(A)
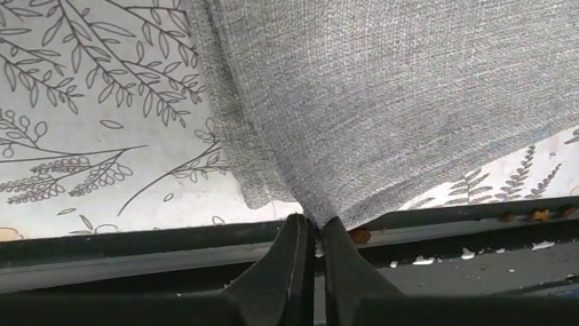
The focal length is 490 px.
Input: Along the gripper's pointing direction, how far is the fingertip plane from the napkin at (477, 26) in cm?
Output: 4.2
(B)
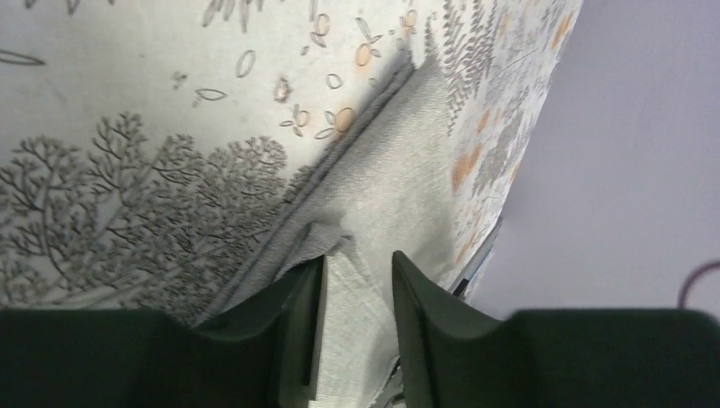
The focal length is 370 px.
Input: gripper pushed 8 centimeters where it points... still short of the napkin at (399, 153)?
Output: no
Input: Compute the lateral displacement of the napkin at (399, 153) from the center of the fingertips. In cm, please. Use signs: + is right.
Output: +1.8
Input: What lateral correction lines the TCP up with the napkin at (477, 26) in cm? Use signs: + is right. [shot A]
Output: +4.8
